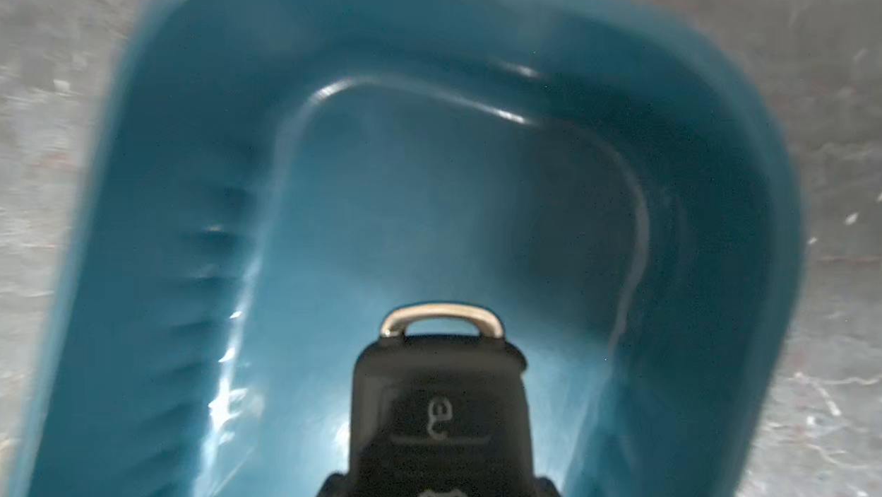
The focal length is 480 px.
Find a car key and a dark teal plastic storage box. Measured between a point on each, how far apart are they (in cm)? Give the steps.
Car key: at (441, 457), depth ~ 7.9 cm
Dark teal plastic storage box: at (395, 126), depth ~ 17.6 cm
Offset across the image ~ 7.3 cm
Depth offset = 17.6 - 7.9 = 9.7 cm
Straight-line distance = sqrt(offset across the image**2 + depth offset**2) = sqrt(7.3**2 + 9.7**2) = 12.1 cm
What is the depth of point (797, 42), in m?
0.151
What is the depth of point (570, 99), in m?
0.158
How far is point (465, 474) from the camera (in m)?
0.079
